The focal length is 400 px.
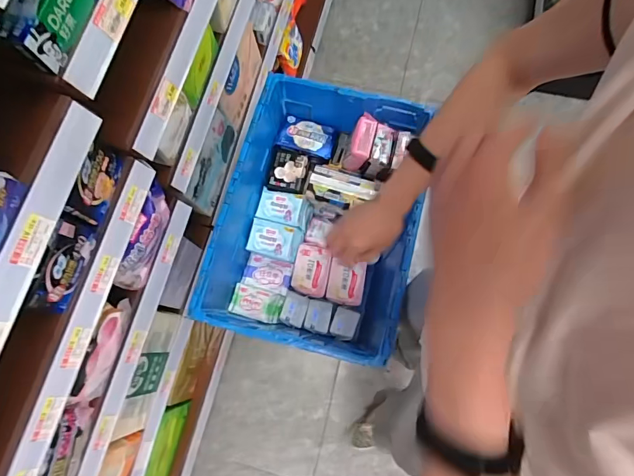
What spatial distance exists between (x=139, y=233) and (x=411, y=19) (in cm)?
166.6

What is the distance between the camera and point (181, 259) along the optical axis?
0.964 metres

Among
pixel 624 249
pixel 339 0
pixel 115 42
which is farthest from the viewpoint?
pixel 339 0

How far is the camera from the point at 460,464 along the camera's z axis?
230 millimetres

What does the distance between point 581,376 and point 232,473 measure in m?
1.468

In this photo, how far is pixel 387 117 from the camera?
0.960 m

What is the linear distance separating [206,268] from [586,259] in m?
0.668

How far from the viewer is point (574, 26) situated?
1.278 ft

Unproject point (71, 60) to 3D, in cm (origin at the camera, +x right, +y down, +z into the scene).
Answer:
(-30.8, -22.2, 49.7)

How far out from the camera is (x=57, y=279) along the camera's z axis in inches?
22.55

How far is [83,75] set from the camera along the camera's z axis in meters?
0.510

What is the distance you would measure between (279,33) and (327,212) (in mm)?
641

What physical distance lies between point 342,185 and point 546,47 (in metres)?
0.579

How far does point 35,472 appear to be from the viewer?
601 millimetres

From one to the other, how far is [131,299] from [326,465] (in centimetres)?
97.9

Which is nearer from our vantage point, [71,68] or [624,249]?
[624,249]

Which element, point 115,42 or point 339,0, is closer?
point 115,42

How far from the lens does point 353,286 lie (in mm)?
977

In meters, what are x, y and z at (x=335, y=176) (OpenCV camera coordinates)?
(0.044, -0.150, 0.971)

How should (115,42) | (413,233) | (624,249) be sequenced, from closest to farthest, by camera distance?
(624,249) → (115,42) → (413,233)

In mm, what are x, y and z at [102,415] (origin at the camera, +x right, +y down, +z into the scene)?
(-414, 343, 767)

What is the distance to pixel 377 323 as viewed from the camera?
991 millimetres

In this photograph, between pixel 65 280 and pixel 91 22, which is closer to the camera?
pixel 91 22
